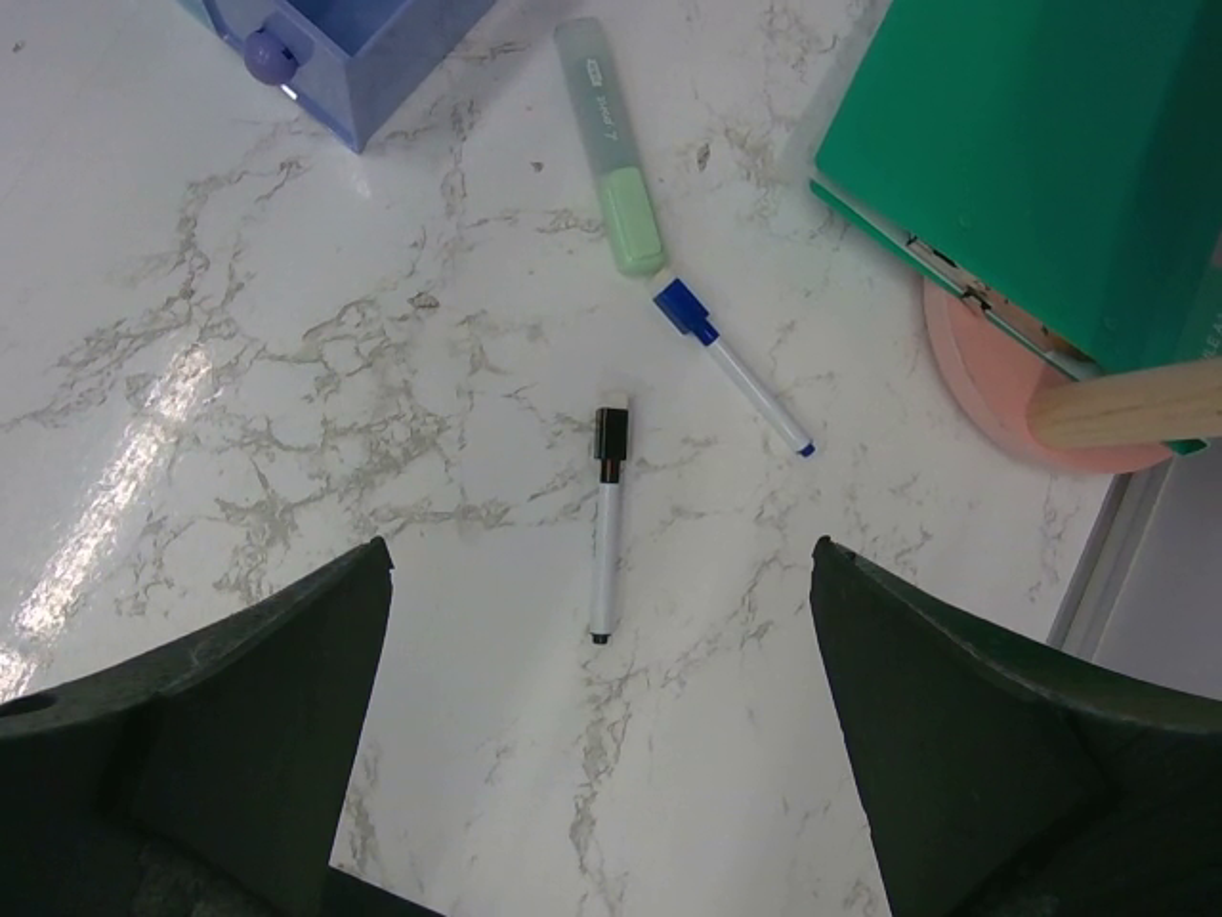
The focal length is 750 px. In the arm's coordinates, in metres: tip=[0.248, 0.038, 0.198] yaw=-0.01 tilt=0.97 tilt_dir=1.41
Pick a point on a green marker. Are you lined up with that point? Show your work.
Green marker: at (634, 237)
Spot straight below the gripper: (513, 543)
Offset right in the image ≈ 0.052 m
Offset up in the image ≈ 0.136 m
Image right, in the arm's axes = (cos(yaw), sin(yaw)) = (cos(-0.01), sin(-0.01)) = (1.000, -0.010)
Image up, in the arm's axes = (-sin(yaw), cos(yaw)) = (0.010, 1.000)
Move = offset right × image right + offset up × image up = 0.052 × (1.000, -0.010) + 0.136 × (0.010, 1.000) = (0.053, 0.135) m
Target = tip + move = (0.248, 0.038) + (0.053, 0.135) = (0.301, 0.173) m
Distance to move = √(0.053² + 0.135²) = 0.145 m
Lined up (within 0.02 m)? 0.145 ≥ 0.02, so no
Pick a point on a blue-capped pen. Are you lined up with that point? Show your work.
Blue-capped pen: at (676, 300)
Spot straight below the gripper: (513, 543)
Offset right in the image ≈ 0.072 m
Offset up in the image ≈ 0.109 m
Image right, in the arm's axes = (cos(yaw), sin(yaw)) = (cos(-0.01), sin(-0.01)) = (1.000, -0.010)
Image up, in the arm's axes = (-sin(yaw), cos(yaw)) = (0.010, 1.000)
Move = offset right × image right + offset up × image up = 0.072 × (1.000, -0.010) + 0.109 × (0.010, 1.000) = (0.073, 0.108) m
Target = tip + move = (0.248, 0.038) + (0.073, 0.108) = (0.321, 0.146) m
Distance to move = √(0.073² + 0.108²) = 0.130 m
Lined up (within 0.02 m)? 0.130 ≥ 0.02, so no
